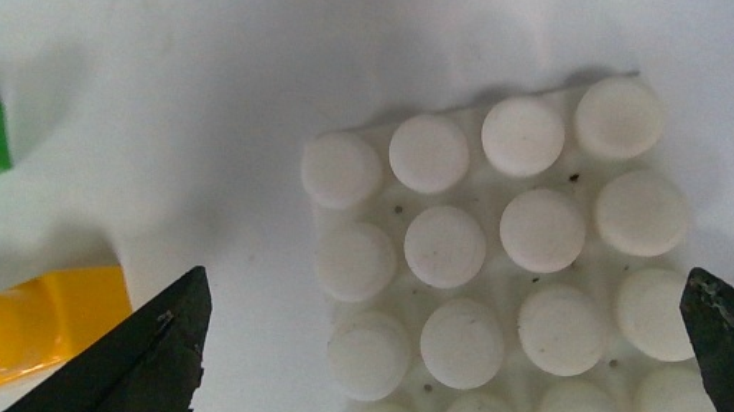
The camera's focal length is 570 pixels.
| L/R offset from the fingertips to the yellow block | Left 12.8 centimeters. |
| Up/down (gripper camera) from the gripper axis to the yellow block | Down. |
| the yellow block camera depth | 17.9 centimeters. |
